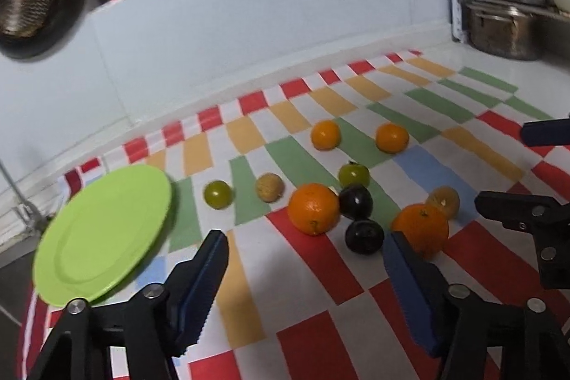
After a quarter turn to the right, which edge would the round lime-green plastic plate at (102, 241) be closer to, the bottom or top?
top
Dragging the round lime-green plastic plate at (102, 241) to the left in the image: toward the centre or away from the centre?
away from the centre
